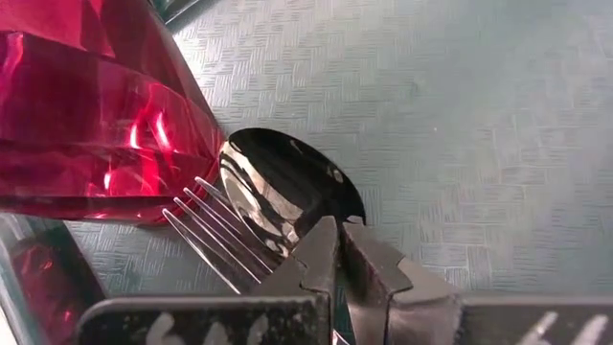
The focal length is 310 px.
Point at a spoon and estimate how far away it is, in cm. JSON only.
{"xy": [288, 187], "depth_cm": 11.7}
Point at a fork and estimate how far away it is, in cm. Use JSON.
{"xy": [214, 231], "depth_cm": 13.4}
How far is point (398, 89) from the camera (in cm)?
16.0
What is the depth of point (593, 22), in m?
0.160
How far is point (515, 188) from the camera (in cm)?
13.8
